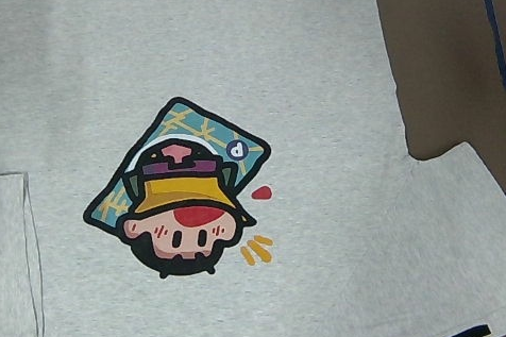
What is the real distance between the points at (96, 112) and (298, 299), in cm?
32.1
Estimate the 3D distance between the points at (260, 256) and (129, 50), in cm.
30.3
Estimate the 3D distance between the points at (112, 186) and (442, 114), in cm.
40.6
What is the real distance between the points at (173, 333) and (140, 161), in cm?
19.8
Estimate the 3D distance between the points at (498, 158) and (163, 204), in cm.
40.2
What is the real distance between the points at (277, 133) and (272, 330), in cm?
22.7
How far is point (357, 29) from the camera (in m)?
0.94
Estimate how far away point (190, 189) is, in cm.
84.0
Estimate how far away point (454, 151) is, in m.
0.87
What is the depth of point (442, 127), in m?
0.89
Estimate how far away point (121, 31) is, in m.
0.92
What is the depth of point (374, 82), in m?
0.91
